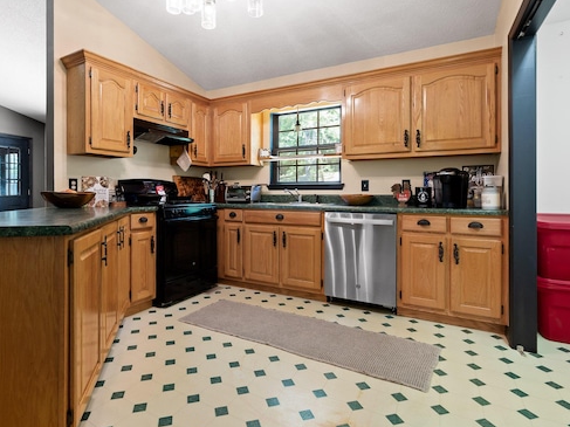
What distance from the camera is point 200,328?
2552mm

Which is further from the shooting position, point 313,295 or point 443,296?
point 313,295

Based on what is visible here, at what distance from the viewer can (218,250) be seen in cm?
366

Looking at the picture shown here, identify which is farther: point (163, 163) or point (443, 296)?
point (163, 163)

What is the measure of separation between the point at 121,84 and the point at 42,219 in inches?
78.4

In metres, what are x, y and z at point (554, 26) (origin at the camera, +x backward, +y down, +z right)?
(-2.79, -1.50, 2.14)

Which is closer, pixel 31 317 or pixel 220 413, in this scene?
pixel 31 317

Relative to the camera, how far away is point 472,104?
115 inches

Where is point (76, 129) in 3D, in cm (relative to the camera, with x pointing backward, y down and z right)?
(-279, -74, -182)

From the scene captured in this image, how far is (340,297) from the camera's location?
3142 millimetres

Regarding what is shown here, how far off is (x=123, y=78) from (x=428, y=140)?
2.84m

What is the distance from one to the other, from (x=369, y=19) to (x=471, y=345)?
275 centimetres

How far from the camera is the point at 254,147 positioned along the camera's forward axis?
4.04 m

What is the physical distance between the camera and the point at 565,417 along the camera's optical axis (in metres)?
1.68

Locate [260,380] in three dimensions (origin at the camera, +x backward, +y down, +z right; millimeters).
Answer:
(-1888, 921, -142)

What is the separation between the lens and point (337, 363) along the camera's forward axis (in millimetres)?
2099

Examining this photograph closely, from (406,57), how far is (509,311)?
240 centimetres

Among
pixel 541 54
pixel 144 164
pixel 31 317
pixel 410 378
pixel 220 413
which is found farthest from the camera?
pixel 144 164

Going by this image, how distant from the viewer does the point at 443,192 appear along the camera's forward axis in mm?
2868

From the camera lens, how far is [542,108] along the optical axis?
2.85 metres

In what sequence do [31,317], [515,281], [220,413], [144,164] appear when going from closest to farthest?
[31,317], [220,413], [515,281], [144,164]

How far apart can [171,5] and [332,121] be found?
7.36 feet

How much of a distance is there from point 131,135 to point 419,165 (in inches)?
110
